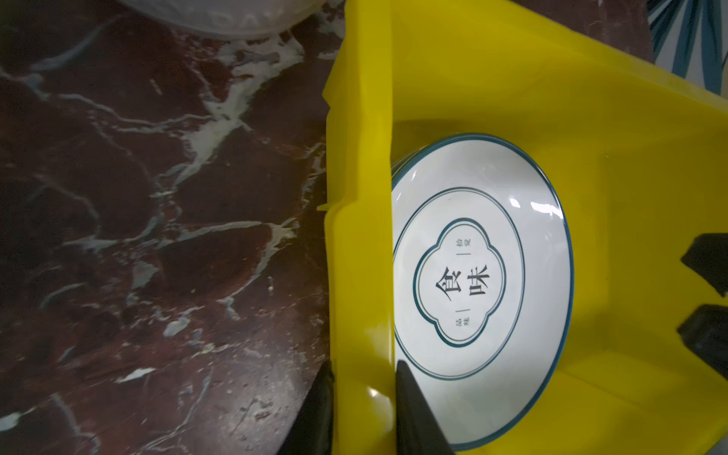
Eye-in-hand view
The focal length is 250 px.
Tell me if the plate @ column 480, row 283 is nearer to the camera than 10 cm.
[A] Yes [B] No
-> [B]
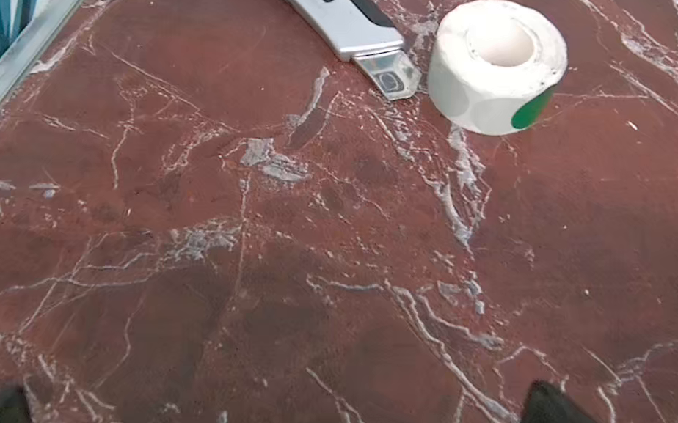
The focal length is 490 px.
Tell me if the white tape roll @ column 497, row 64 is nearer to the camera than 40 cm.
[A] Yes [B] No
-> [A]
